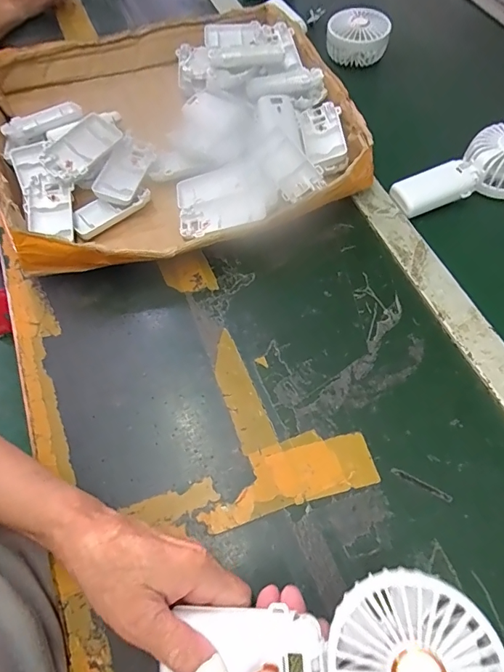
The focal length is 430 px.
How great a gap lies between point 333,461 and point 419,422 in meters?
0.09

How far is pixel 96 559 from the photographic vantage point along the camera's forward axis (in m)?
0.25

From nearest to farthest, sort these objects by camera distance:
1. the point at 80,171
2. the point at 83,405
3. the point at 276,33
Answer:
the point at 83,405 < the point at 80,171 < the point at 276,33

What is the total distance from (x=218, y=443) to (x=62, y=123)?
16.51 inches

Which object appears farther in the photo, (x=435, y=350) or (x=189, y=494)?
(x=435, y=350)

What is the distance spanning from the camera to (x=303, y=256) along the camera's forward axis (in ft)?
1.54

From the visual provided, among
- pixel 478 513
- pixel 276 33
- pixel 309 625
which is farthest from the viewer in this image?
pixel 276 33

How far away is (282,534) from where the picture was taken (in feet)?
1.12

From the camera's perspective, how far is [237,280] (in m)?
0.46

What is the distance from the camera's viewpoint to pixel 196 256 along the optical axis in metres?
0.45

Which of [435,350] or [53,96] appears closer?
[435,350]

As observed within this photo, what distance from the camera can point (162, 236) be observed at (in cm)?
47.9

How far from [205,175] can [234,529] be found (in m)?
0.38

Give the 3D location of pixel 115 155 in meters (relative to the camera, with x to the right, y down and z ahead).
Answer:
(-0.158, -0.210, 0.497)

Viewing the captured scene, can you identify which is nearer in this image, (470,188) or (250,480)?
(250,480)

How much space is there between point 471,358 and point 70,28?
0.78 metres

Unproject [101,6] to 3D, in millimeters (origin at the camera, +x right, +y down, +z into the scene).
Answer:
(-258, -562, 733)

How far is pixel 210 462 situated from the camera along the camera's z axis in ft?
1.21

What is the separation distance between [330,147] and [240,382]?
29.6 cm

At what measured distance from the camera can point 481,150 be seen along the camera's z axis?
0.49 m

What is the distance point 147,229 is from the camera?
1.576 ft

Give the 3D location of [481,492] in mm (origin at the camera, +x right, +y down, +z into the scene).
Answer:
(189, 129, 358)

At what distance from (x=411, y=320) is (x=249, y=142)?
0.27 meters
